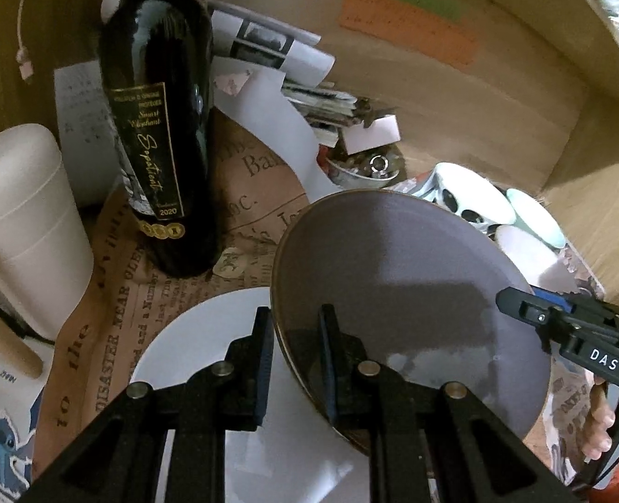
3D distance between the spot at <450, 184> and the spot at <246, 357> ... 36 cm
3D distance between the spot at <252, 343> and the spot at <385, 103> ... 37 cm
3D distance between the spot at <150, 237> and the spot at <322, 448> ... 19 cm
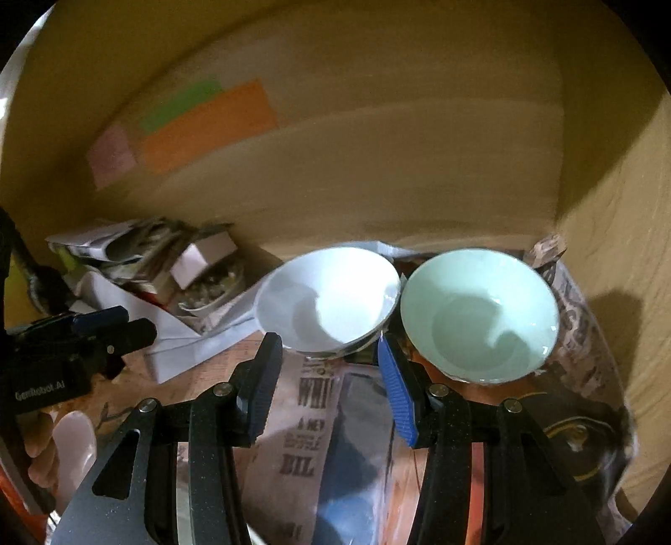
3D distance between the spot at <521, 278> and the spot at <514, 416> ... 20 cm
3D distance between the spot at <368, 477> and the spot at <516, 330> ... 18 cm
3D distance between the spot at <519, 306> and the spot at <493, 102> ... 20 cm
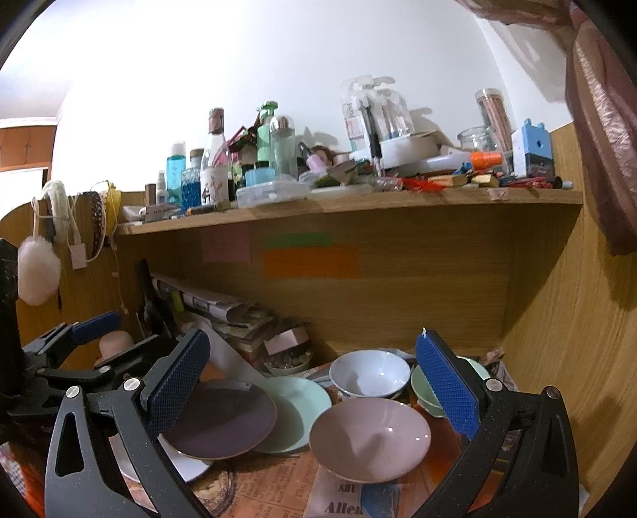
3D distance between the spot at <268, 154> and the spot at <187, 113> ... 39 cm
3D distance between the spot at <373, 205> and the spot at <483, 377> ... 36 cm
3D distance between the spot at <301, 171> and the spot at <301, 472> ... 44 cm
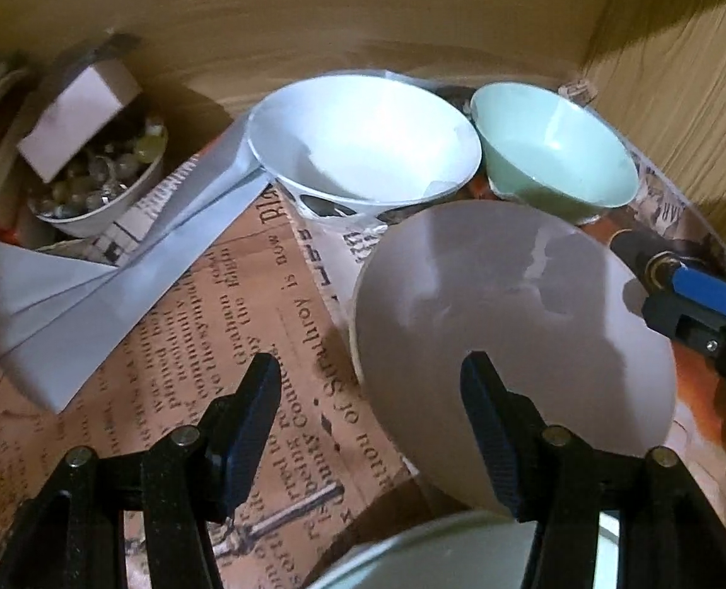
3D distance between the spot at <349, 528> and the spot at <380, 215> ... 15 cm
3D distance between the spot at <401, 82> and the spot at <279, 540> ... 30 cm
3D distance between the spot at <513, 363> and the spot at <113, 359> ... 21 cm
